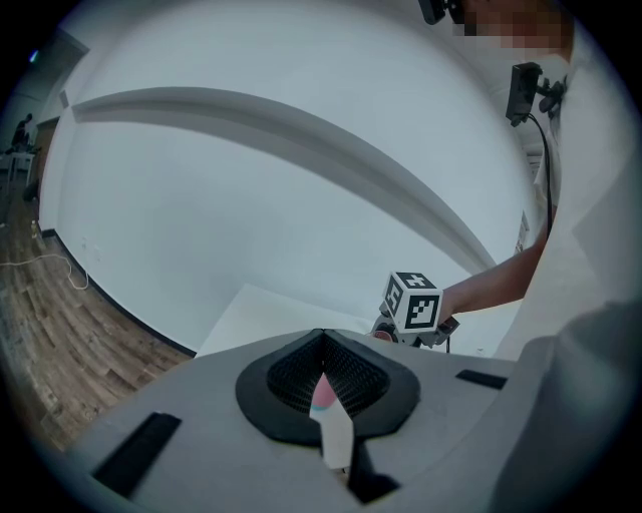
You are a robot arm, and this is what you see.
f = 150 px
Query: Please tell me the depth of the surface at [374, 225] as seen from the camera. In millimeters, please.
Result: 733 millimeters or so.
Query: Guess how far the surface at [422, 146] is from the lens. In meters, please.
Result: It's about 0.527 meters away.
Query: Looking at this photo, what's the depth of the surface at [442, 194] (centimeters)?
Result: It's about 59.1 centimeters away.
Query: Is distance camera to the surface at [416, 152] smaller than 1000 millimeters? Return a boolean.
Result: true
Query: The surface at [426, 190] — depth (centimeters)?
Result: 60.0 centimeters or so.
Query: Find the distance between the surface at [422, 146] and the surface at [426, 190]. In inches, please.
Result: It's about 8.2 inches.
